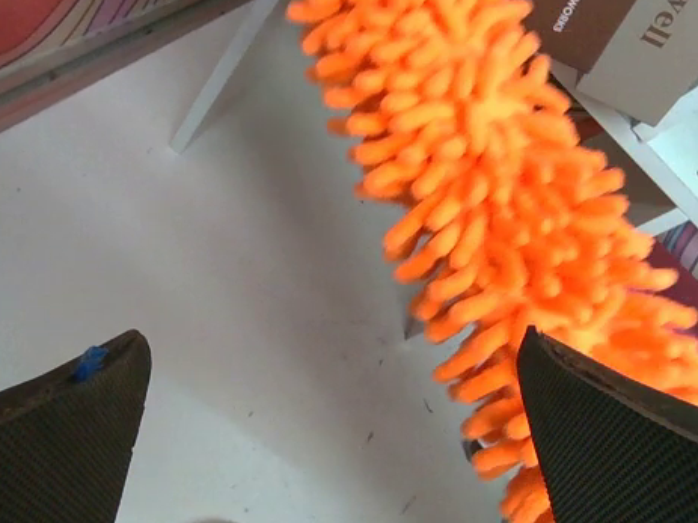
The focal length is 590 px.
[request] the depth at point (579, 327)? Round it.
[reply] Depth: 0.20 m.
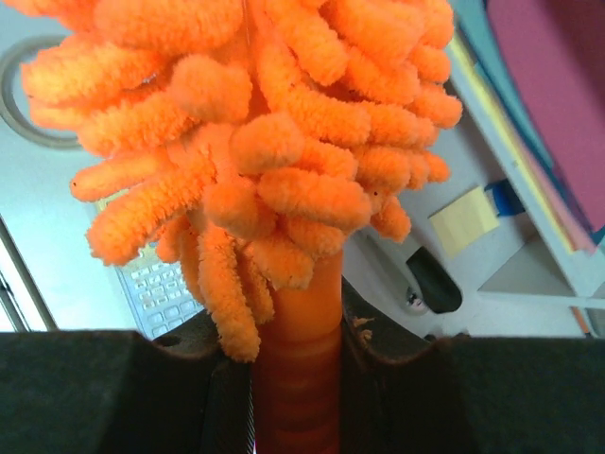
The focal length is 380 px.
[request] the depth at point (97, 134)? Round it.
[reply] Depth: 0.07 m.
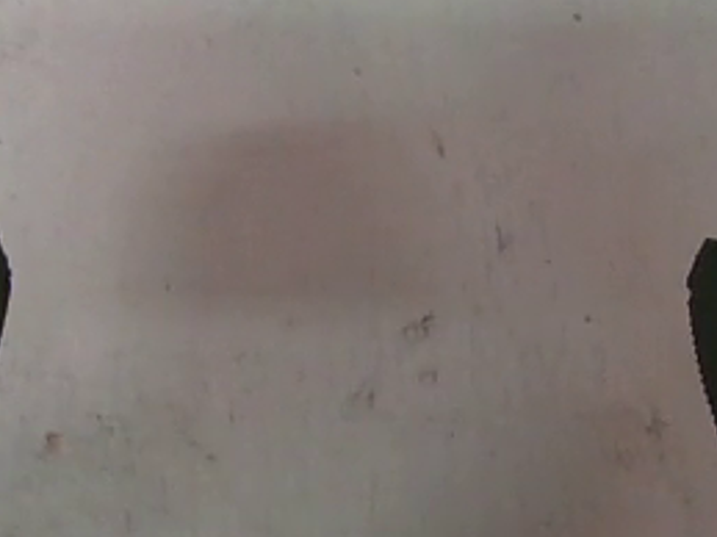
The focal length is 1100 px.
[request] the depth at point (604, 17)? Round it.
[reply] Depth: 0.21 m.
